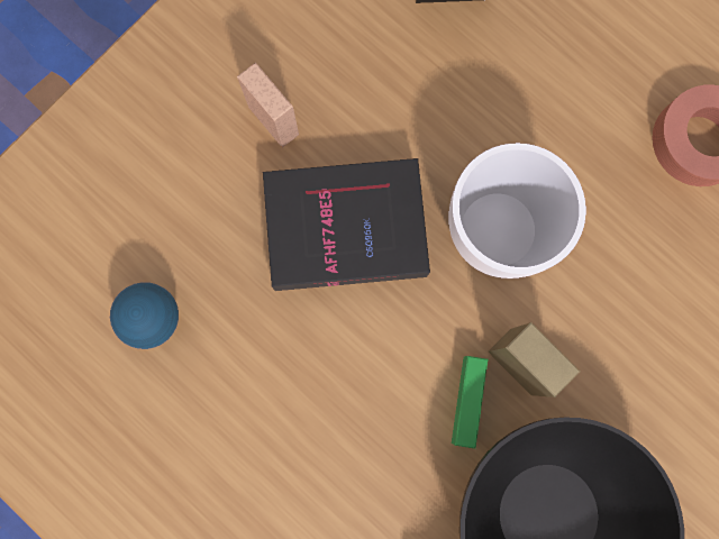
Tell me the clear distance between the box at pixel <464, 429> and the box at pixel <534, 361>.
0.6 centimetres
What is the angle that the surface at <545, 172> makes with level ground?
86 deg
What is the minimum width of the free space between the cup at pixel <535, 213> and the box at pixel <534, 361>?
2.6 centimetres
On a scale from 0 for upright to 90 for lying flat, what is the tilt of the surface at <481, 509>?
41 deg
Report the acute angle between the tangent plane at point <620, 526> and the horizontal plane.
47 deg
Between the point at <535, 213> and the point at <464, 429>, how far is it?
14.1 centimetres
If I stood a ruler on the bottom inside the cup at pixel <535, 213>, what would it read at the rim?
6.4 centimetres
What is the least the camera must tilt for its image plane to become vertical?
82 deg
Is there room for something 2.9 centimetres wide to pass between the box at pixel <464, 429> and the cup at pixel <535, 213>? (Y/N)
Y
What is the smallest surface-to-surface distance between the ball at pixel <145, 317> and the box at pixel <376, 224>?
5.8 centimetres
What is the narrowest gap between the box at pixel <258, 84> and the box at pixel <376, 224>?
2.1 centimetres
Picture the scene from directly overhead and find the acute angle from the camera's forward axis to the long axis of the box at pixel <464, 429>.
5 deg
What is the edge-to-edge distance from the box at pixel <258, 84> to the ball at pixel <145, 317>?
11.5 centimetres
